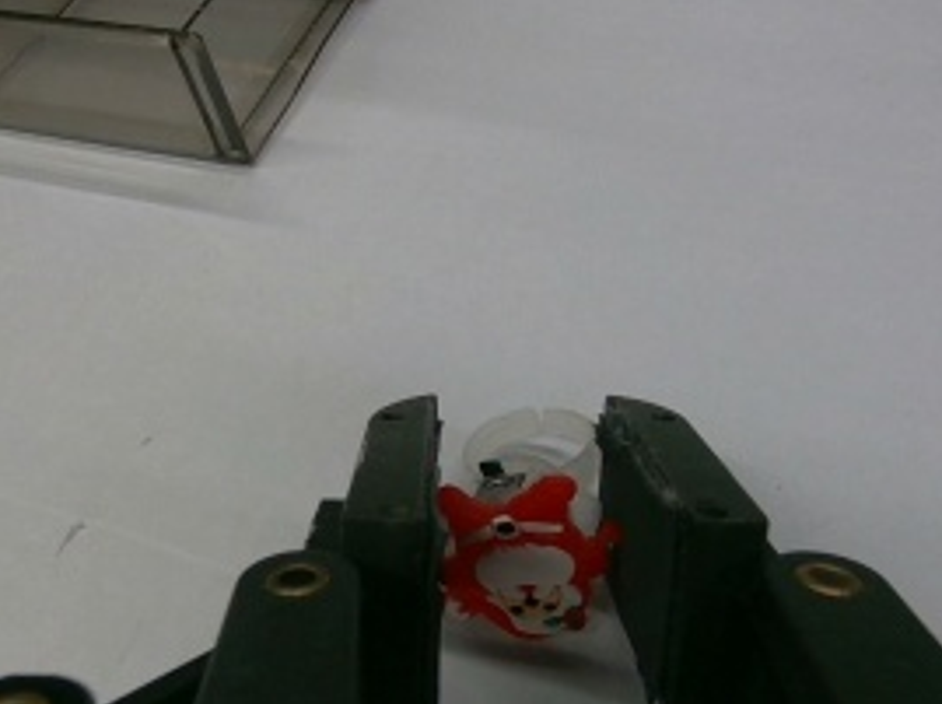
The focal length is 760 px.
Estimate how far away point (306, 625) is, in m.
0.06
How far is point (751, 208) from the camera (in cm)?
14.8
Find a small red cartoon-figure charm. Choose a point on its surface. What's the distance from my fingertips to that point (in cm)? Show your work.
Where the fingertips would meet: at (517, 457), depth: about 11.2 cm
Small red cartoon-figure charm: at (523, 565), depth: about 8.5 cm
Forward = object depth - fingertip depth = 8.5 - 11.2 = -2.7 cm
Right of the fingertips: about -0.1 cm
Down from the fingertips: about 1.1 cm
Total distance = sqrt(forward^2 + right^2 + down^2) = sqrt((-2.7)^2 + (-0.1)^2 + 1.1^2) = 2.9 cm
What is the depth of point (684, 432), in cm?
8.7
